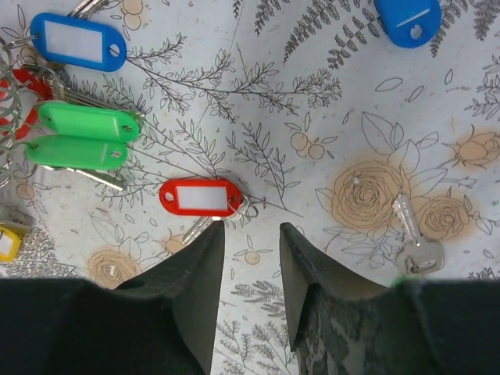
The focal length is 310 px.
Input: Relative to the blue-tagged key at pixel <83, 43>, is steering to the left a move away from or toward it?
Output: toward
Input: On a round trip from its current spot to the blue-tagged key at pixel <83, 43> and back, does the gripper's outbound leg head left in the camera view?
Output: yes
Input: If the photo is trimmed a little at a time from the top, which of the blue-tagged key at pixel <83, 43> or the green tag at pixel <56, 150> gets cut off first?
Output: the blue-tagged key
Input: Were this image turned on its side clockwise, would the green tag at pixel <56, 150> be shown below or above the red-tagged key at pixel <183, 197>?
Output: above
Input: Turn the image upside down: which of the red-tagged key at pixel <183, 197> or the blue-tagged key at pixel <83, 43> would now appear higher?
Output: the red-tagged key
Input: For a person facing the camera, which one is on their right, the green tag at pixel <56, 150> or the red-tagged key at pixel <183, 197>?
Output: the green tag
